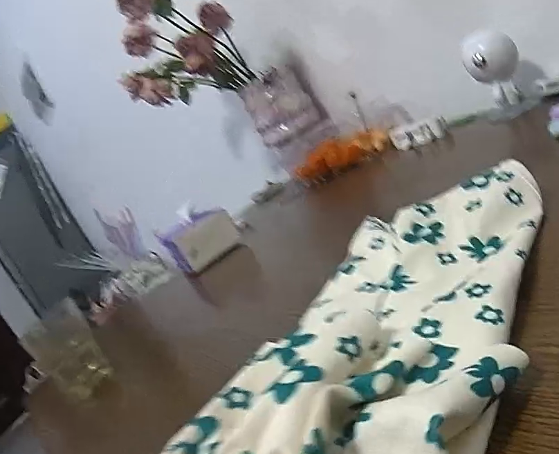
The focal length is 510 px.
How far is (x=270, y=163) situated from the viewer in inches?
53.79

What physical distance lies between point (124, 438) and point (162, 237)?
525 mm

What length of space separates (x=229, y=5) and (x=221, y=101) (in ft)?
0.995

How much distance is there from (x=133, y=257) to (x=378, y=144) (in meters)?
2.013

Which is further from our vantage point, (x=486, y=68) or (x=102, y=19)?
(x=102, y=19)

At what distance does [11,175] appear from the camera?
304.5 centimetres

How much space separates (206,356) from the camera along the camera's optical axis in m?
0.442

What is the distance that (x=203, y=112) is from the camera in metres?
1.464

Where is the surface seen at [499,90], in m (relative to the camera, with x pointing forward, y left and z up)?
(0.673, -0.297, 0.207)

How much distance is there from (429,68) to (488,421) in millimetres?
794

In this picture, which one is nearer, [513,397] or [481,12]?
[513,397]

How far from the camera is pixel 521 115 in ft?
2.153

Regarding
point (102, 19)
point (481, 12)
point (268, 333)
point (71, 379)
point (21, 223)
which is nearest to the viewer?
point (268, 333)

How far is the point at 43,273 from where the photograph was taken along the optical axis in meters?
3.040

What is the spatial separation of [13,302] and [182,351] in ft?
13.172

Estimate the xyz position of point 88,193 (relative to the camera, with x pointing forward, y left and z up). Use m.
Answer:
(2.620, 1.004, 0.216)

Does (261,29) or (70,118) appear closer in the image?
(261,29)

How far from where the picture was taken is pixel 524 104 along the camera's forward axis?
670mm

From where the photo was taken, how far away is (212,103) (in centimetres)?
141.6

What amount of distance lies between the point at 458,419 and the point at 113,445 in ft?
1.045

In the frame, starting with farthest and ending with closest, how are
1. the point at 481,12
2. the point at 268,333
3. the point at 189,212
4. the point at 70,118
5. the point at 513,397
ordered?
the point at 70,118
the point at 189,212
the point at 481,12
the point at 268,333
the point at 513,397

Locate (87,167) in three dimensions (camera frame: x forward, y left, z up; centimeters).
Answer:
(242.8, 94.1, 32.6)

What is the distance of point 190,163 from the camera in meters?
1.681
